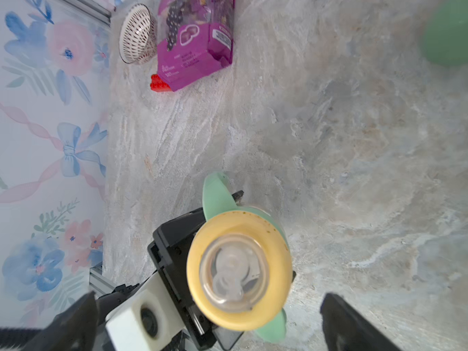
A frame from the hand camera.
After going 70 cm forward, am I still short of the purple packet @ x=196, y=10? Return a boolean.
False
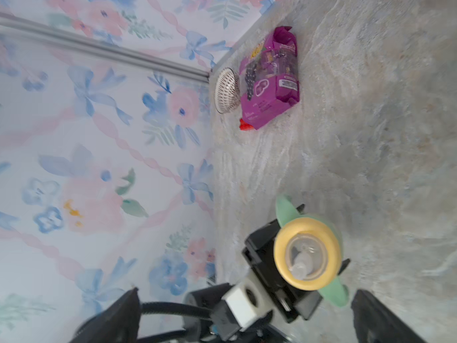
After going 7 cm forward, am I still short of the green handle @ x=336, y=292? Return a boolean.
True
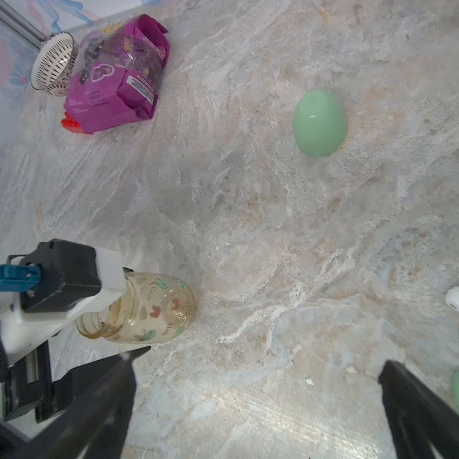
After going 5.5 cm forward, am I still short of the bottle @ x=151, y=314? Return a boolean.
True
